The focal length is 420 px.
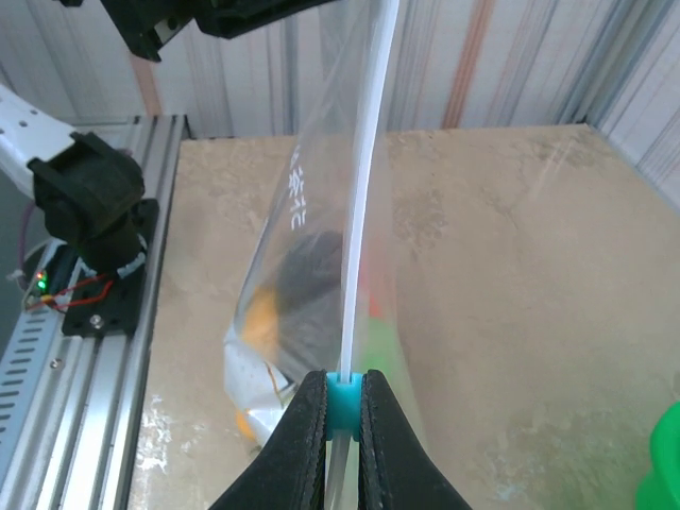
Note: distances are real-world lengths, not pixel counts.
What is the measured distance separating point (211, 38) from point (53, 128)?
0.325m

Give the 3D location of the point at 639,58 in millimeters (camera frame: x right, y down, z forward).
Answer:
(496, -318, 683)

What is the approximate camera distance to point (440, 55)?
68.6 cm

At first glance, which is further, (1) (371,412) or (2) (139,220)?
(2) (139,220)

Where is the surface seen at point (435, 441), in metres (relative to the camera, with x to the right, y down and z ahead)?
(0.087, 0.168, 0.371)

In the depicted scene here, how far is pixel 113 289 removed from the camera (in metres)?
0.446

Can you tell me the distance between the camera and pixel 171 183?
58.2 centimetres

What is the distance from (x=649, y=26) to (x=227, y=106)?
27.03 inches

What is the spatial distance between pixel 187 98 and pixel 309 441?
71.7 cm

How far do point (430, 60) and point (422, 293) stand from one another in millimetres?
426

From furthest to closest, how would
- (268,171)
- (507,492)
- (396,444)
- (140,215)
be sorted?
(268,171) > (140,215) > (507,492) > (396,444)

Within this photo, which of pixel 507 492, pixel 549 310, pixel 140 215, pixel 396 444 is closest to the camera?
pixel 396 444

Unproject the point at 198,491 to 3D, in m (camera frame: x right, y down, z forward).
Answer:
(-0.112, 0.193, 0.335)

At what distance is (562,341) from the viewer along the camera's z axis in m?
0.446

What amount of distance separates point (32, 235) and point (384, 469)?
0.589 metres

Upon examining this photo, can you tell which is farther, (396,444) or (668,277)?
(668,277)

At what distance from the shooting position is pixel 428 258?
0.514 meters

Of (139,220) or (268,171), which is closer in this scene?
(139,220)

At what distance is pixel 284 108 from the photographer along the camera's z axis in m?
0.717

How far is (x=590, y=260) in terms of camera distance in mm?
528

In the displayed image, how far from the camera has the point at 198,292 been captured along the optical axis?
46.3 cm

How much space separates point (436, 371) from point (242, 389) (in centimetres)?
25.2

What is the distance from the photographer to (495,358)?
42.8cm
